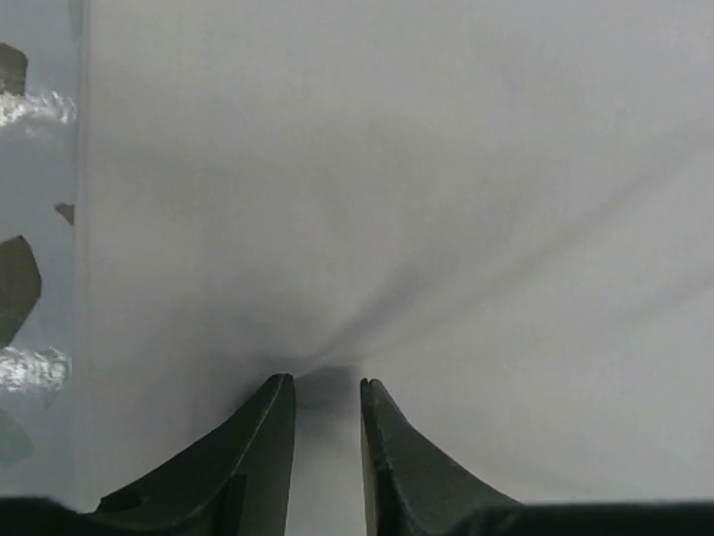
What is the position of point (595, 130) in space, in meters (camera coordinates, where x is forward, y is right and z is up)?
(0.170, 0.072, 0.041)

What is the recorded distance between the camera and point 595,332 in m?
0.183

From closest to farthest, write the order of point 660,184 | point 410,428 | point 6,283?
1. point 410,428
2. point 6,283
3. point 660,184

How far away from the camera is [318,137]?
14.5cm

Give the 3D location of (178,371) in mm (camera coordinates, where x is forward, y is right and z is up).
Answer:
(145, -46, -27)

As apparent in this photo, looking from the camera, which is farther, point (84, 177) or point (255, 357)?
point (255, 357)

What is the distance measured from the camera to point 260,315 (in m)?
0.148

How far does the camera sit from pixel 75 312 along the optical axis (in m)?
0.133

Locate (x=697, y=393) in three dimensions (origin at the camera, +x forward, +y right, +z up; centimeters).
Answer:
(20.3, 12.6, -4.6)

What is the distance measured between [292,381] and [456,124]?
8.3 cm

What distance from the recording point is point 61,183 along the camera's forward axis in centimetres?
12.8

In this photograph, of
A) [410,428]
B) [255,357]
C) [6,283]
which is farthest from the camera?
[255,357]

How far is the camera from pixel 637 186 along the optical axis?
0.585ft

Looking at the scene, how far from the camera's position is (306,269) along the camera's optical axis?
15.0 cm

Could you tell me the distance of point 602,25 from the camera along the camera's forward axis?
16.5 centimetres

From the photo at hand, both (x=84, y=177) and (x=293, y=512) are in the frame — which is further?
(x=293, y=512)

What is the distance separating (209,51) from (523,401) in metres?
0.137

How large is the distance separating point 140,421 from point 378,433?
0.245 ft

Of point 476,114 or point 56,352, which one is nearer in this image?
point 56,352

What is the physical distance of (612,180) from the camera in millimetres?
175

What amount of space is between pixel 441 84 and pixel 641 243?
87 mm

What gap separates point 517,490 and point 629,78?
0.136m

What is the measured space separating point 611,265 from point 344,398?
0.096m
